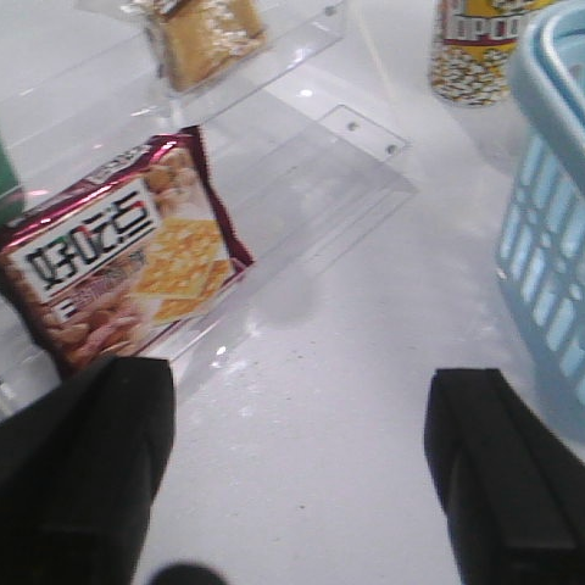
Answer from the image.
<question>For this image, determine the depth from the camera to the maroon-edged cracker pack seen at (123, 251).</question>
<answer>351 mm</answer>
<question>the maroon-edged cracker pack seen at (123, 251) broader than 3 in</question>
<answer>Yes</answer>
